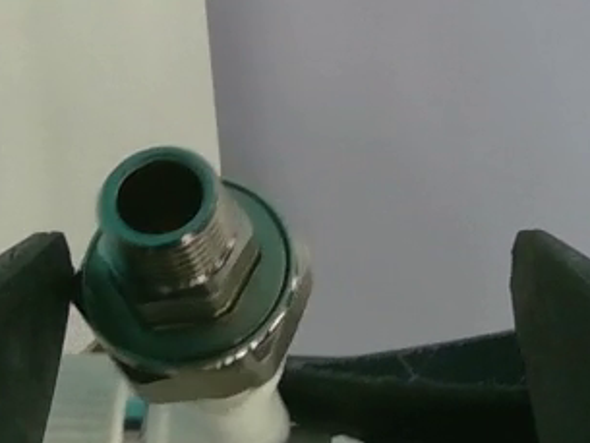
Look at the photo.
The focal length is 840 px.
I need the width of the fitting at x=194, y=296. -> 38 mm
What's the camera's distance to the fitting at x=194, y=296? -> 134 mm
